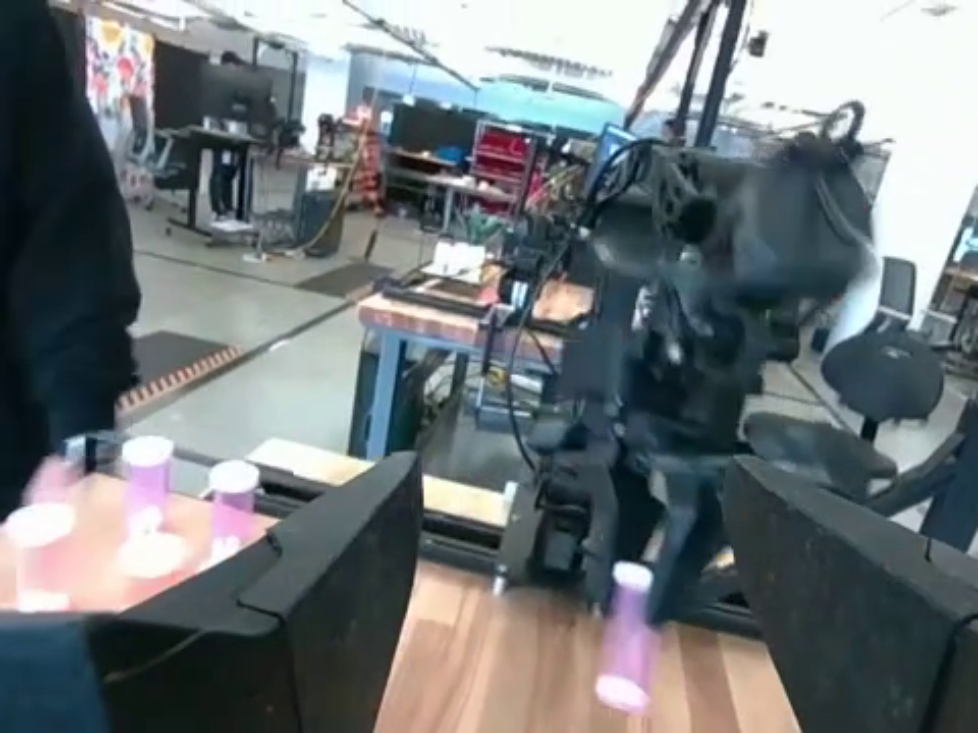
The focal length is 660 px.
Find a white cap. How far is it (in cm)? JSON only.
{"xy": [233, 477], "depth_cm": 39.9}
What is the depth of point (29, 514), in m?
0.327
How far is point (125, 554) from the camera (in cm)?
39.8
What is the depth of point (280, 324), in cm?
417.4
